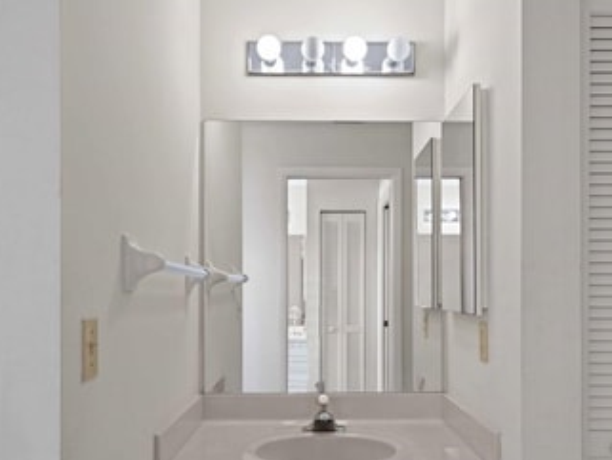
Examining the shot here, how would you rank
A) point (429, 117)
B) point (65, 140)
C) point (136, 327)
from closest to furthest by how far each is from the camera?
point (65, 140)
point (136, 327)
point (429, 117)

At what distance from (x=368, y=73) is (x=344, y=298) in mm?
837

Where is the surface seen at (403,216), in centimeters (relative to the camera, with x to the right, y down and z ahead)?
(36, -5, 269)

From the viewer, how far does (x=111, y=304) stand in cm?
154

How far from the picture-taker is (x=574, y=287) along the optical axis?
172 centimetres

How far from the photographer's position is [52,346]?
3.99 ft

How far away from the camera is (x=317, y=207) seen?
2.69 meters

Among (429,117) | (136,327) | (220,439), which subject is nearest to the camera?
(136,327)

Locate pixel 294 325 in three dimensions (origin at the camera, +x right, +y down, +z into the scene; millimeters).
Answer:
(-41, 357, 2671)

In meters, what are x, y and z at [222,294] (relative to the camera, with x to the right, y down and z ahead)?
(-0.31, 0.24, 2.65)

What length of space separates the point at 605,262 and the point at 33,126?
132 cm

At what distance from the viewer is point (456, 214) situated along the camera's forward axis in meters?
2.26

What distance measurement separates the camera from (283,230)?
8.84 ft

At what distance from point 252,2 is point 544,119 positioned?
140 cm

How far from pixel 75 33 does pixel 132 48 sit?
0.42 metres

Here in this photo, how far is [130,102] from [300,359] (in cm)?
126

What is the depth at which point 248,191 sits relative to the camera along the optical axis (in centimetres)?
271

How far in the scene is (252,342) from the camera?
2665mm

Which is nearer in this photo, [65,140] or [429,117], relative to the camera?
[65,140]

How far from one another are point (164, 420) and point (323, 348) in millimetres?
776

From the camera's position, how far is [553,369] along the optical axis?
1.70 m

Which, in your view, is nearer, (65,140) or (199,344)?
(65,140)

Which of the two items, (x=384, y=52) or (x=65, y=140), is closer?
(x=65, y=140)
